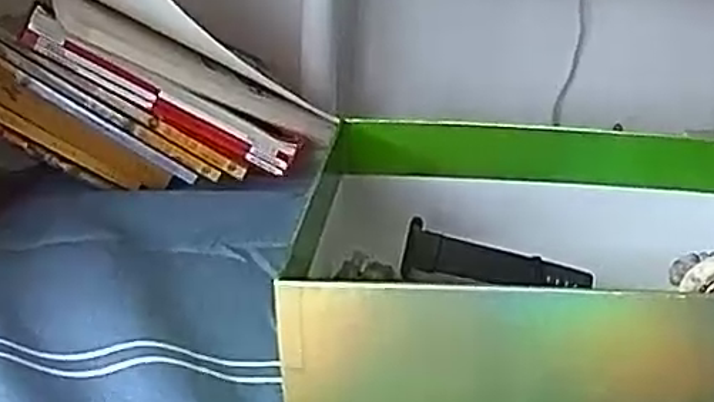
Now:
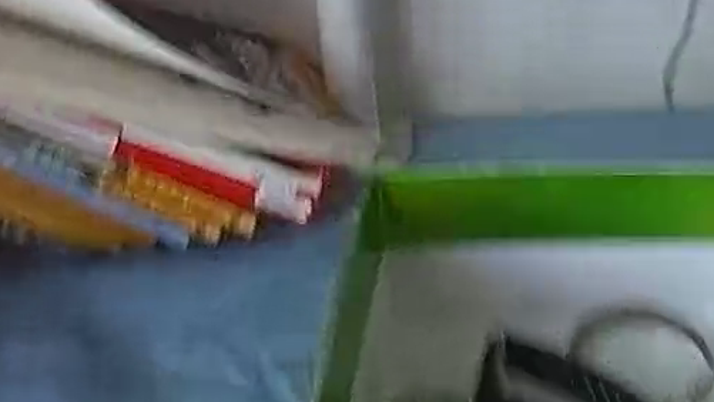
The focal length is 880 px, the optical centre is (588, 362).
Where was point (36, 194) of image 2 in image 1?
[85, 135]
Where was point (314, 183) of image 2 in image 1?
[290, 148]
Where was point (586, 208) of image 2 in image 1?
[482, 153]
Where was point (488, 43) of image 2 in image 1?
[420, 74]
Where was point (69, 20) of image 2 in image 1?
[137, 6]
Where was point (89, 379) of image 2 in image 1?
[123, 252]
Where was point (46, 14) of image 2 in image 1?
out of view
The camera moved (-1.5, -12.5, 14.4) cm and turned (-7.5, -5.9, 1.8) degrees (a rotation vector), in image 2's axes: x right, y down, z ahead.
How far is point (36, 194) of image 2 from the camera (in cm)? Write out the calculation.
In image 1: (85, 135)
Lens distortion: too large to triangulate
Depth ≈ 36.8 cm
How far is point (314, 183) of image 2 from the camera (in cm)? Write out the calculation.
In image 1: (290, 148)
Lens distortion: too large to triangulate
Depth ≈ 41.2 cm
